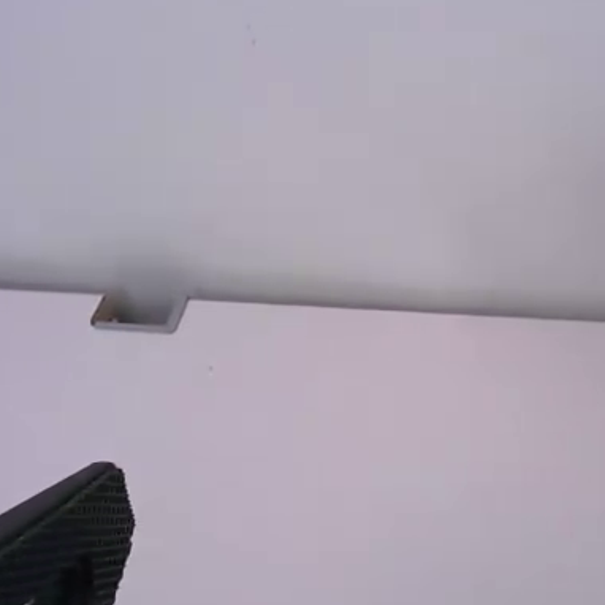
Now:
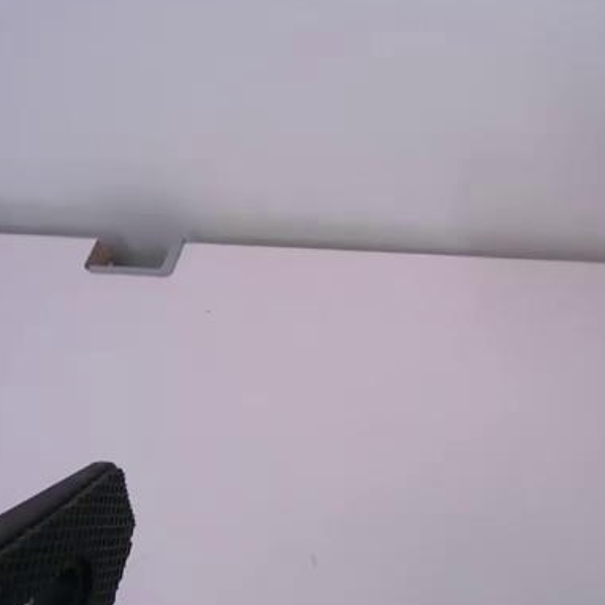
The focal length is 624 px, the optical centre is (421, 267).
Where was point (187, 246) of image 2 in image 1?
[192, 303]
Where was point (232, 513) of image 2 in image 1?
[232, 576]
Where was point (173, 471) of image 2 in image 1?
[173, 531]
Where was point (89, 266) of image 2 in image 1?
[94, 322]
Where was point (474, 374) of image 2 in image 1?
[474, 432]
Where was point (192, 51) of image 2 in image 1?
[202, 118]
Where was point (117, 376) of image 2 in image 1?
[120, 433]
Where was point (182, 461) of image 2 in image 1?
[183, 521]
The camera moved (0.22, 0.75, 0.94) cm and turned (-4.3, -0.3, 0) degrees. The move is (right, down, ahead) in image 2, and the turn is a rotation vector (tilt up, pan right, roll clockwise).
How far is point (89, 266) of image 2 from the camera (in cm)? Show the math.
Match in image 1: (94, 322)
Lens distortion: small
Corrected for the turn = (94, 322) rotated by (4.3, 0.3, 0) degrees = (99, 275)
Shift in x = 99 - 89 = 10 px
Pixels from centre = 99 - 421 = -322 px
Depth = (focal length · move right - pixels from centre · move ahead) / shift = (624 · 0.22 - (-322) · 0.94) / 10 = (137.28 - (-302.68)) / 10 = 439.96 / 10 = 44.0 cm
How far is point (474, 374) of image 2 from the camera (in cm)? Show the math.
Match in image 1: (474, 432)
Lens distortion: small
Corrected for the turn = (474, 432) rotated by (4.3, 0.3, 0) degrees = (476, 383)
Shift in y = 383 - 374 = 9 px, too small to triangulate
Depth ≈ 38.7 cm
